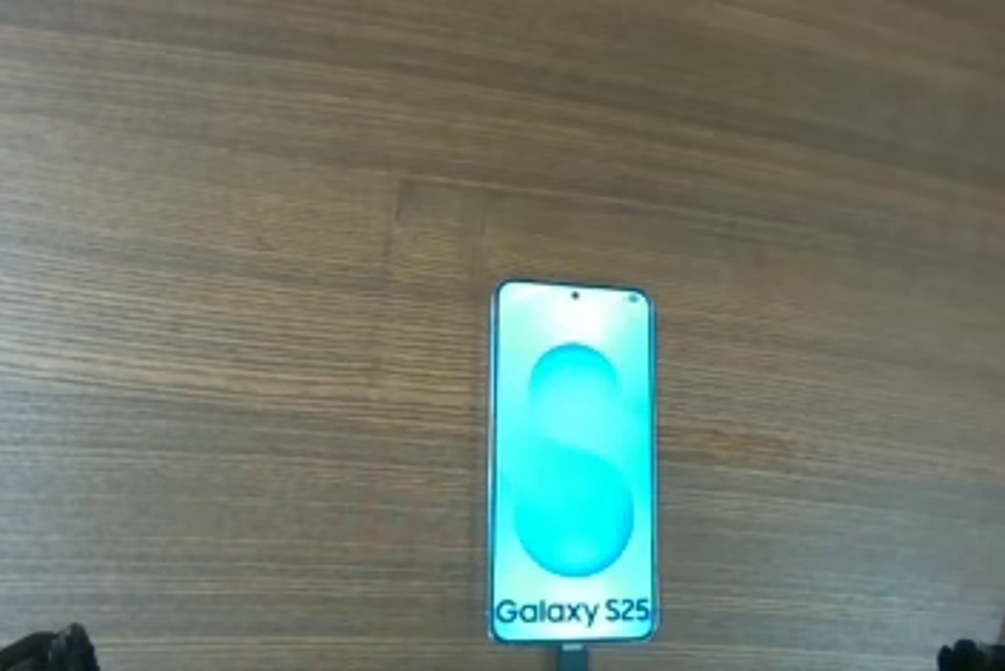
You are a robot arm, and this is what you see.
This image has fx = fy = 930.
Determine whether the phone near 572,461 is wider than 100 mm. Reply YES or NO.

NO

Whats the length of the phone near 572,461
[mm] A rough figure will do.

about 144 mm

